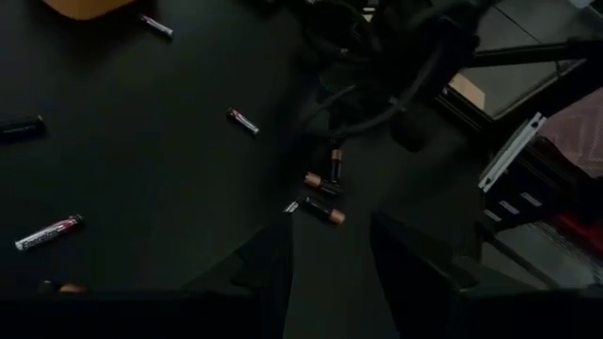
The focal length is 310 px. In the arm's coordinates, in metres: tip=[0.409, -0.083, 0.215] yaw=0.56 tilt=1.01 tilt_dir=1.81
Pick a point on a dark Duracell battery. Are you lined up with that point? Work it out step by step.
Dark Duracell battery: at (22, 126)
Where the gripper would land if lowered straight down: (208, 311)
Error right in the image ≈ -0.188 m
Error up in the image ≈ 0.137 m
Image right, in the arm's axes = (cos(yaw), sin(yaw)) = (cos(0.56), sin(0.56)) = (0.847, 0.531)
Image up, in the arm's axes = (-sin(yaw), cos(yaw)) = (-0.531, 0.847)
Move = error right × image right + error up × image up = -0.188 × (0.847, 0.531) + 0.137 × (-0.531, 0.847) = (-0.232, 0.016) m
Goal = tip + move = (0.409, -0.083) + (-0.232, 0.016) = (0.177, -0.067) m
Length of the move = √((-0.232)² + 0.016²) = 0.233 m
Lined up (within 0.02 m)? 0.233 ≥ 0.02, so no
